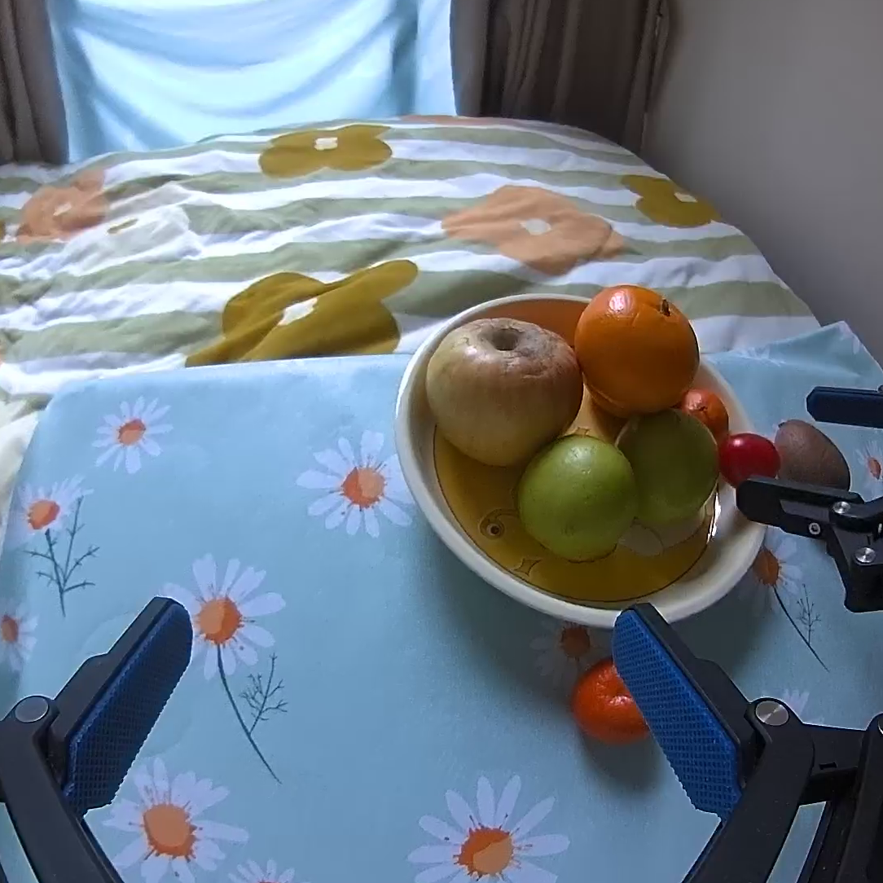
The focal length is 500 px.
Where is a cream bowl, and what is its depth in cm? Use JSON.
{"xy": [417, 467], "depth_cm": 21.6}
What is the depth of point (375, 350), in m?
0.546
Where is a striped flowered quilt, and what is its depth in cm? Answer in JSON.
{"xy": [246, 231], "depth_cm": 71.4}
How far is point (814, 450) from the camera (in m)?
0.229
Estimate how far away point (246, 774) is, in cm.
17.1
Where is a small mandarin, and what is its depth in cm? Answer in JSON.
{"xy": [608, 704], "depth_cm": 16.6}
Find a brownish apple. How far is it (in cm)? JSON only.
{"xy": [503, 390], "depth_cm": 20.1}
